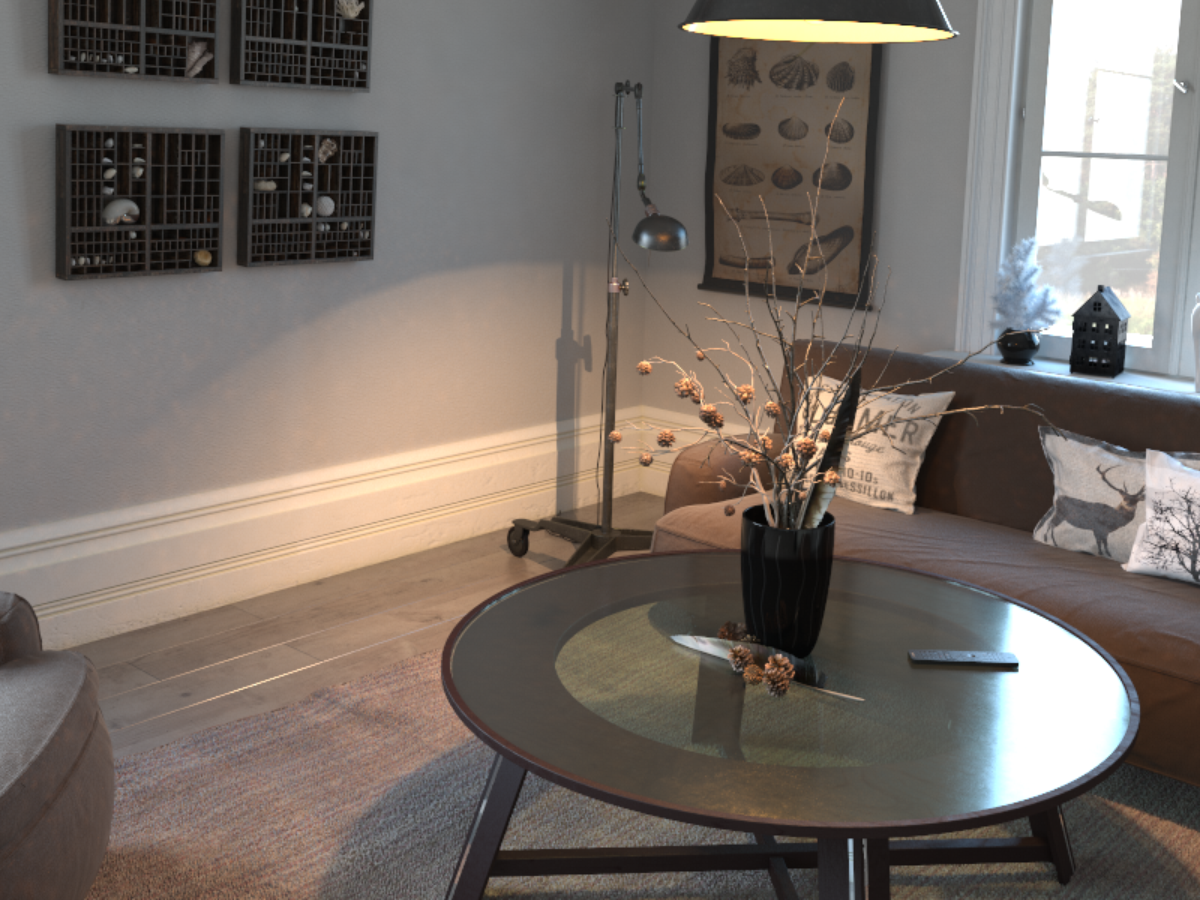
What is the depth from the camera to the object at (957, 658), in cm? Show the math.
Edges: (908, 655), (1018, 661)
True size across the view ≈ 21.2 cm
Size in the image = sqrt((1018 - 908)^2 + (661 - 655)^2) = 110 px
Focal length ≈ 1330 px
Depth = focal length * true size / size in the image = 1330 * 21.2 / 110 = 256.3 cm
